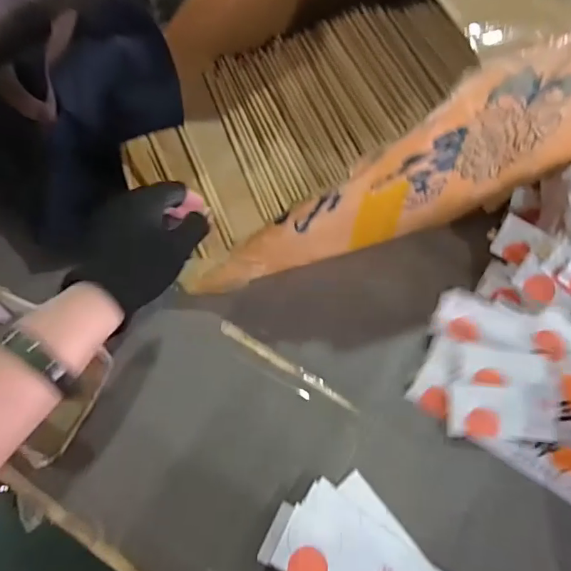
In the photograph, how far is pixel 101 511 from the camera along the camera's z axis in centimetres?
41.0

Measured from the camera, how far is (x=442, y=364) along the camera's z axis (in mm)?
463

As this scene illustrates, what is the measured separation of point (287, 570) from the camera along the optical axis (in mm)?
386

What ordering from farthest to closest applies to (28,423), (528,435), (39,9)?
(39,9) > (528,435) > (28,423)

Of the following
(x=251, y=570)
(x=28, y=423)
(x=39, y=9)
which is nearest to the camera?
(x=28, y=423)

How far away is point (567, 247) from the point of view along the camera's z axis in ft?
1.555

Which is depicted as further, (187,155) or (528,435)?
(187,155)

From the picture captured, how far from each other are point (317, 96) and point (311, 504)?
42.5cm

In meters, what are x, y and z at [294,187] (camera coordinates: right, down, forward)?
(0.010, -0.110, 0.533)

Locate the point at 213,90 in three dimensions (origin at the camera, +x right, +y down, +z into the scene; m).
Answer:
(-0.090, -0.246, 0.599)

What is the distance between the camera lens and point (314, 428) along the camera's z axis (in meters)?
0.441

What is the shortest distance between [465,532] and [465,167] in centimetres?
33.2

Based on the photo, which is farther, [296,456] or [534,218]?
[534,218]

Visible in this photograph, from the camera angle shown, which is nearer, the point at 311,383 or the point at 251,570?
the point at 251,570

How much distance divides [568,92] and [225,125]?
36.3 cm

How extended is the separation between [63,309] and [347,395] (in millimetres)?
260

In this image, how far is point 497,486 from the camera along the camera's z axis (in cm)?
42.9

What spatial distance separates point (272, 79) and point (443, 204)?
0.256 metres

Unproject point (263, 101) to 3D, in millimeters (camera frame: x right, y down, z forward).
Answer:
(-26, -223, 573)

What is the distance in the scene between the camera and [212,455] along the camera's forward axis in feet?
1.405

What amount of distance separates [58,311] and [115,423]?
0.150 metres

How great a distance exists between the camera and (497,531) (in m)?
0.418

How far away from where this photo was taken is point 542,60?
38.5 cm
